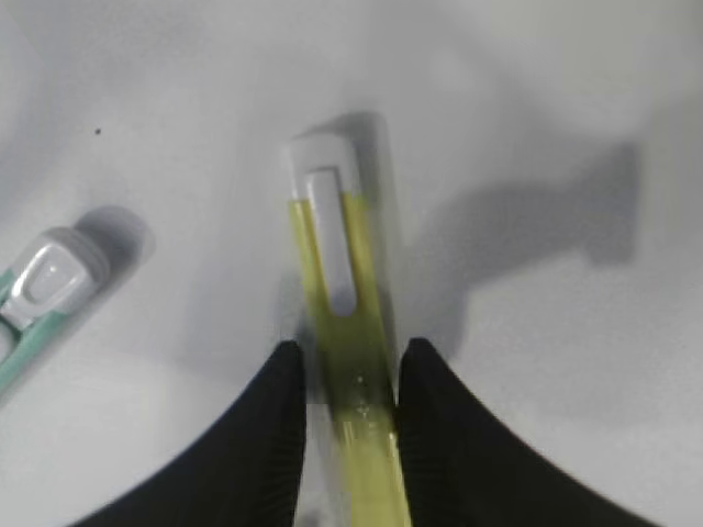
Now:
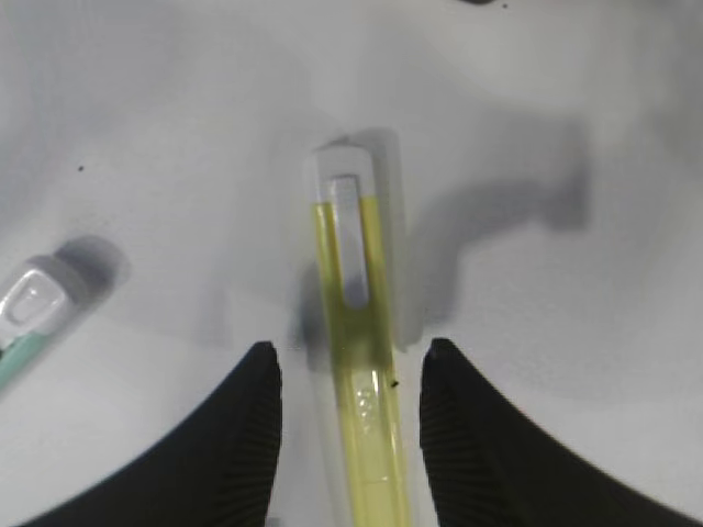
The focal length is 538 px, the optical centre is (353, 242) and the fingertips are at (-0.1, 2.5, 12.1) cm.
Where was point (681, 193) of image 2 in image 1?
out of view
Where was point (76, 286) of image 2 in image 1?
[97, 261]
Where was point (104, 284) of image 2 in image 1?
[127, 261]
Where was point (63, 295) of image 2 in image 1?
[83, 272]
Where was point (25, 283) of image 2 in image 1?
[43, 258]
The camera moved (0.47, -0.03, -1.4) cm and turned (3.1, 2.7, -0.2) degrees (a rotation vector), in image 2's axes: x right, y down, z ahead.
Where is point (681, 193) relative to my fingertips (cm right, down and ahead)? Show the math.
Same point in image 1: out of view, so can't triangulate
Depth by eye ≈ 13.7 cm
Right of the camera = (x − centre x) × depth ÷ focal length = (681 − 353) × 13.7 ÷ 538 = 8.4 cm
Down from the camera = (y − centre y) × depth ÷ focal length = (193 − 242) × 13.7 ÷ 538 = -1.2 cm
Offset = (right, down, depth) − fingertips = (8.4, -1.2, 13.7) − (-0.1, 2.5, 12.1) = (8.5, -3.7, 1.6) cm
Between the fingers? no
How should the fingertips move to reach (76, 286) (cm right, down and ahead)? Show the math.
Same point in image 1: (97, 261)
Lens distortion: small
Corrected for the turn = (97, 261) rotated by (-3.1, -2.7, 0.2) degrees = (64, 290)
Parallax in x = 64 − 76 = -12 px
Pixels from centre = 64 − 353 = -289 px
Depth = (focal length × move right − pixels from centre × move ahead) ÷ parallax = (538 × 0.47 − (-289) × (-1.4)) ÷ (-12) = (252.86 − 404.6) ÷ (-12) = -151.74 ÷ (-12) = 12.6 cm
Right of the camera = (x − centre x) × depth ÷ focal length = (76 − 353) × 12.6 ÷ 538 = -6.5 cm
Down from the camera = (y − centre y) × depth ÷ focal length = (286 − 242) × 12.6 ÷ 538 = 1.0 cm
Offset = (right, down, depth) − fingertips = (-6.5, 1.0, 12.6) − (-0.1, 2.5, 12.1) = (-6.4, -1.5, 0.5) cm
Between the fingers? no
